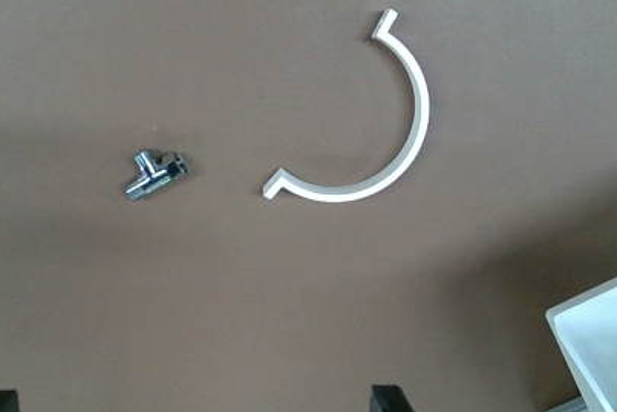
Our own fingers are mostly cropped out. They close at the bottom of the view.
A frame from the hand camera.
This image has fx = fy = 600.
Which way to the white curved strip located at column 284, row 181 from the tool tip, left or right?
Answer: Horizontally, the white curved strip located at column 284, row 181 is offset from the gripper to the right.
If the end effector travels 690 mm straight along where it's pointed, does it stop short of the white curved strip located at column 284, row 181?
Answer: no
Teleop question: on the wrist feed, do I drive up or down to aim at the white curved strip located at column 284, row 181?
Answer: To line up on the white curved strip located at column 284, row 181, the camera view shows the gripper should go up.
